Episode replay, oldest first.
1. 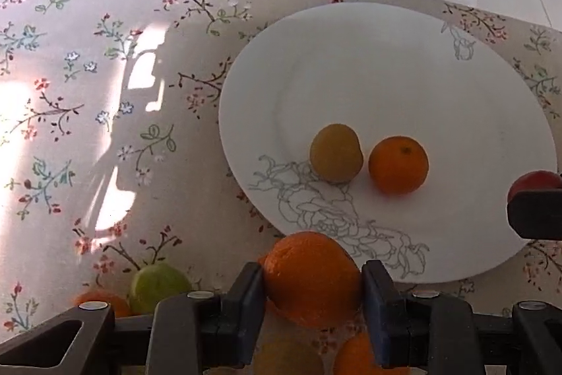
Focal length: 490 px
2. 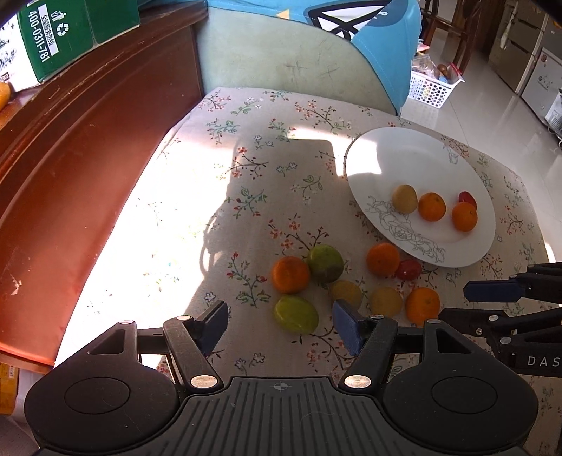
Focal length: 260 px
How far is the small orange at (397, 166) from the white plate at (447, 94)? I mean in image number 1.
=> 9.2 cm
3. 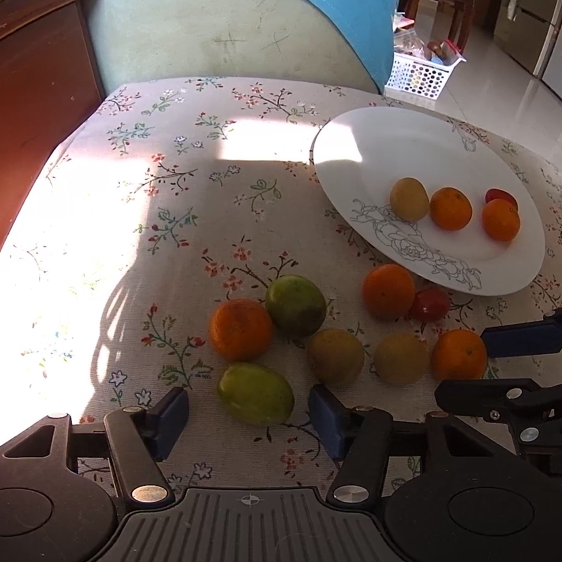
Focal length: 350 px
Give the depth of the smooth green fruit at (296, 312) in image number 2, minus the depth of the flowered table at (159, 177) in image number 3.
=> -5.0 cm
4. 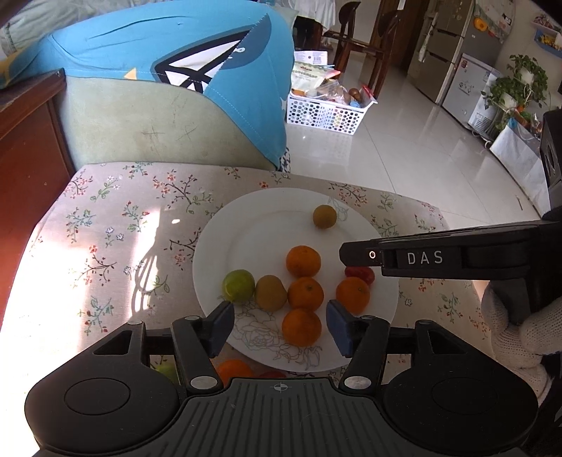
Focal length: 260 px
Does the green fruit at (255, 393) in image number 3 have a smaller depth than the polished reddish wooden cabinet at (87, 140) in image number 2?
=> Yes
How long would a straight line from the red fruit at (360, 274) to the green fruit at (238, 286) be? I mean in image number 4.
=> 11.6 cm
